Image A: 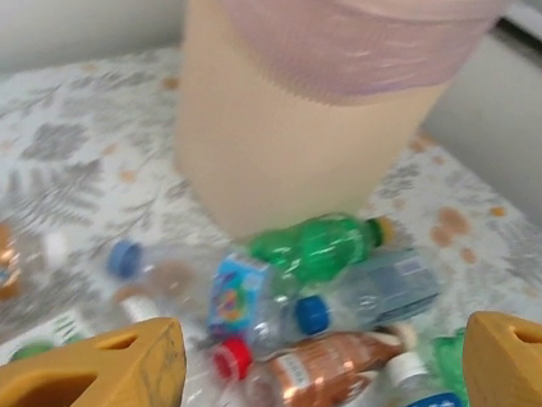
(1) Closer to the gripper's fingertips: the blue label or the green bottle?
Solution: The blue label.
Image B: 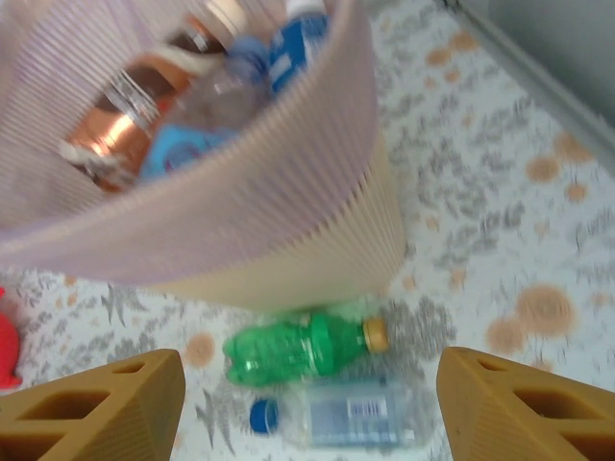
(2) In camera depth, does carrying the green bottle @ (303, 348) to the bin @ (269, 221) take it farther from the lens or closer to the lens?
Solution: Closer.
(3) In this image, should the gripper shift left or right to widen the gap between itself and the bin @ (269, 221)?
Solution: Right.
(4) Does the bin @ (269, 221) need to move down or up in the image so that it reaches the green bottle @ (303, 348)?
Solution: Down.
